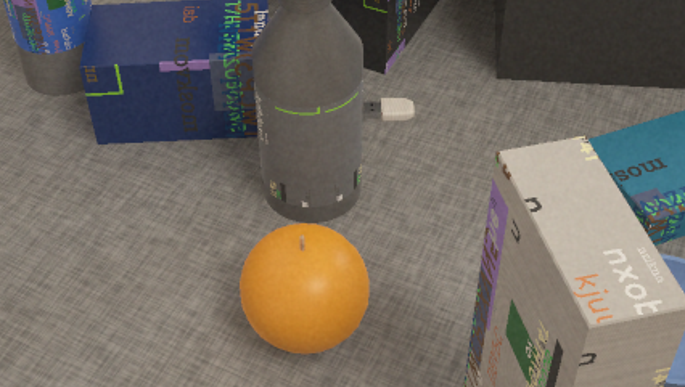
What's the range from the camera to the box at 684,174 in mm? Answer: 636
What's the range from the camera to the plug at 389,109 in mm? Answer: 705
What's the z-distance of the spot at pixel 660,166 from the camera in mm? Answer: 641
